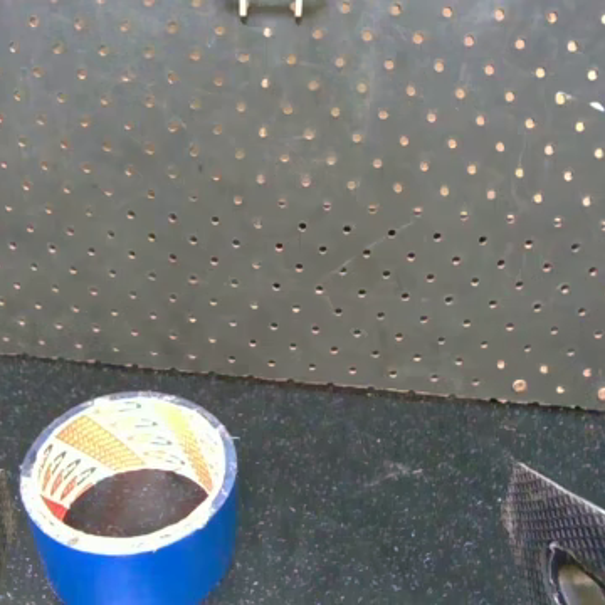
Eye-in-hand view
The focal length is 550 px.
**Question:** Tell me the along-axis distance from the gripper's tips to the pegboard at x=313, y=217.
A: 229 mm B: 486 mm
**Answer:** A

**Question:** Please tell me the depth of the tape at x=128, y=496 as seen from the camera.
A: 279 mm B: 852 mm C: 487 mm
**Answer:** A

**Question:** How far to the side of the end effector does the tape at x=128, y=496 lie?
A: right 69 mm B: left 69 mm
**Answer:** B

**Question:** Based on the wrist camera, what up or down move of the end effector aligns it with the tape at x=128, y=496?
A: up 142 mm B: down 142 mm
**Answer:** B

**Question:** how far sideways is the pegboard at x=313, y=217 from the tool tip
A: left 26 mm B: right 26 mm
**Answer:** B

